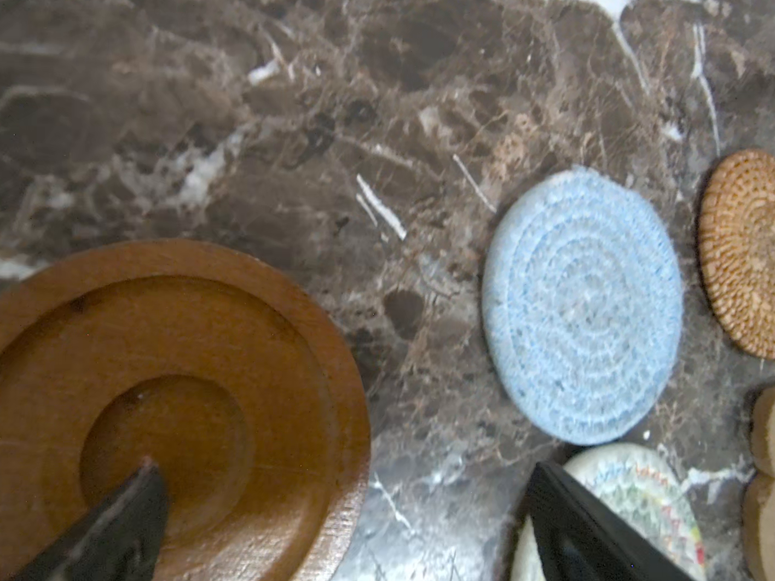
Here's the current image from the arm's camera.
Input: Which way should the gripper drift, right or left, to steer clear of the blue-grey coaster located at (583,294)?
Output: left
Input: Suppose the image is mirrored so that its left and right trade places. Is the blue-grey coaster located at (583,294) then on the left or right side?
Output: left
